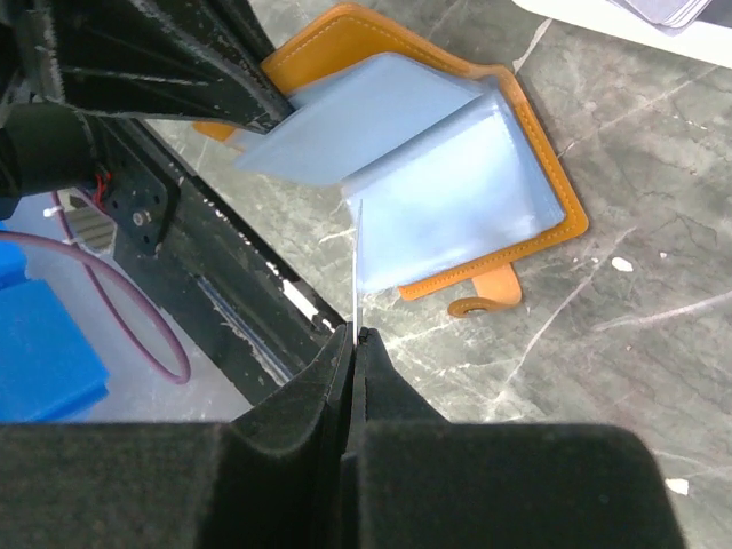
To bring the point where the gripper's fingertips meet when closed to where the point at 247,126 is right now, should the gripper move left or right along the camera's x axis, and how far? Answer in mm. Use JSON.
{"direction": "left", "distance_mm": 42}

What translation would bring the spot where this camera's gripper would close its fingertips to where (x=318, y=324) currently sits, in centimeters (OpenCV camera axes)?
(-2.7, 1.3, 16.6)

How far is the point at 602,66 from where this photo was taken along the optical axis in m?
0.183

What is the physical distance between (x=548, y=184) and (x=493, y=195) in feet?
0.074

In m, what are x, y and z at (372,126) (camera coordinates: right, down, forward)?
(0.003, -0.059, 0.197)

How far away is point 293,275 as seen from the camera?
31.6 centimetres

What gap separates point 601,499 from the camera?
0.030 metres

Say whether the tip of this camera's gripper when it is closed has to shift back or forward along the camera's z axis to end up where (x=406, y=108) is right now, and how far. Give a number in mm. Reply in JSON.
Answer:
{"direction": "forward", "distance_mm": 38}

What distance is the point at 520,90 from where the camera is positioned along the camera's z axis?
0.644 ft

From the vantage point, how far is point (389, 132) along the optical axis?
0.204 m

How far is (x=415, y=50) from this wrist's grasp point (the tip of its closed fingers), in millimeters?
92

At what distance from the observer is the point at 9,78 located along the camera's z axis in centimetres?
14.6

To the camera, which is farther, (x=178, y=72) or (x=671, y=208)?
(x=671, y=208)

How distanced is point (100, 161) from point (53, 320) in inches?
8.96

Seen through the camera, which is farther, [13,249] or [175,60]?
[13,249]

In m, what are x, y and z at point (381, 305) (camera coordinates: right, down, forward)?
(0.009, 0.018, 0.283)

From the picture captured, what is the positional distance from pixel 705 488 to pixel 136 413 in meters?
0.484

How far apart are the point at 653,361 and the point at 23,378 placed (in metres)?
0.512

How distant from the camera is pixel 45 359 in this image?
48.5 cm

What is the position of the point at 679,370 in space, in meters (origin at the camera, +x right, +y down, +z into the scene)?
(0.131, 0.040, 0.203)

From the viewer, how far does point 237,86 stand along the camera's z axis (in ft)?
0.548

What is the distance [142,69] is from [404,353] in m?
0.193

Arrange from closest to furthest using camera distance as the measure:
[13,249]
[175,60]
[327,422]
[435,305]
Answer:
[327,422] < [175,60] < [435,305] < [13,249]

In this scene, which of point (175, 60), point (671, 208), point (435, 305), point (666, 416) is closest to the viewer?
point (175, 60)

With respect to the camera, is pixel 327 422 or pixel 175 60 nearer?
pixel 327 422

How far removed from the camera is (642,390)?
0.215 metres

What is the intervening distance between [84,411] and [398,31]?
0.509 metres
